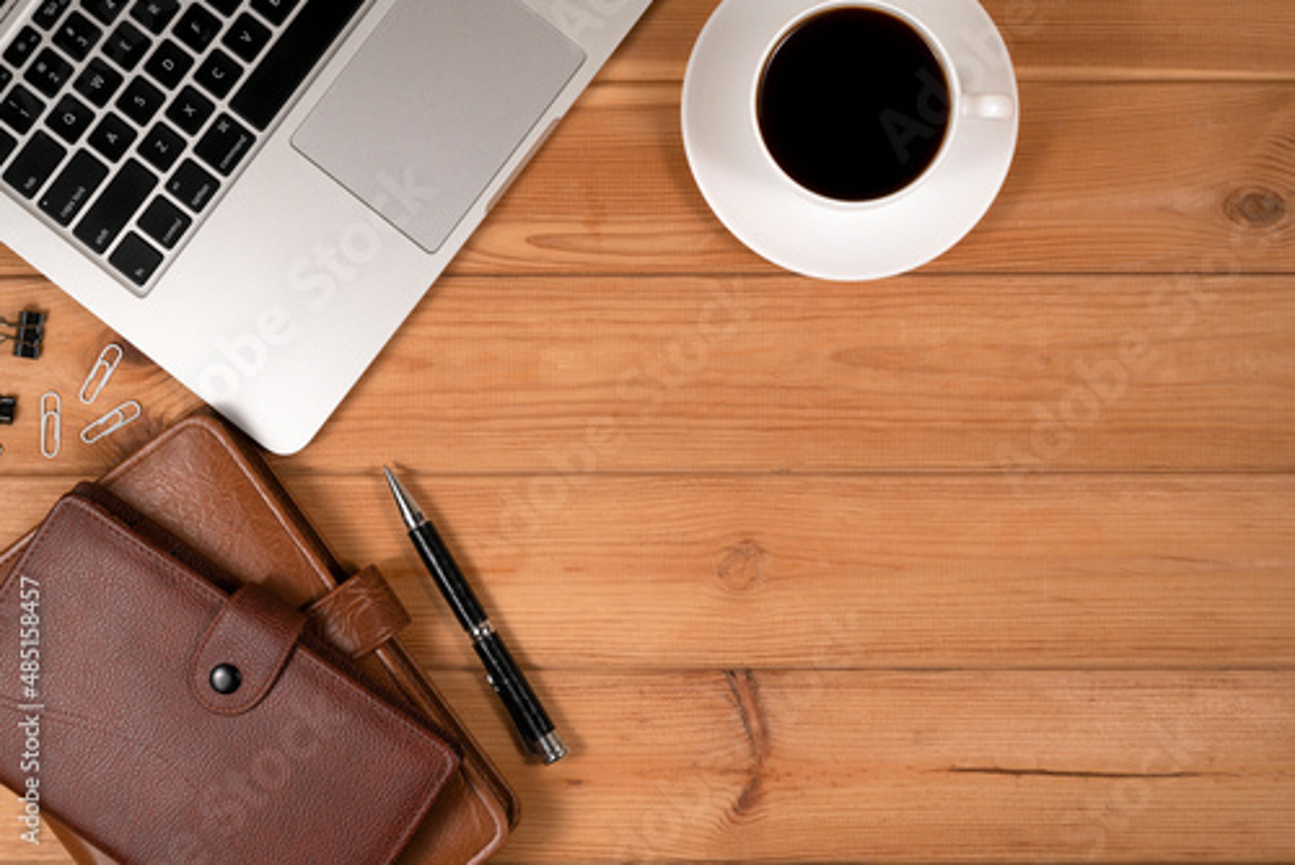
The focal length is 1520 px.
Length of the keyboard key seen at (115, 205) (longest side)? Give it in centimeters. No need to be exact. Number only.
4
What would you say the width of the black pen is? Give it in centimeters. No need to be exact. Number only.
1
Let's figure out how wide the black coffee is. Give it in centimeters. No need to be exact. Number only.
7
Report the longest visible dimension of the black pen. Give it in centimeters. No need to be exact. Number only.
14
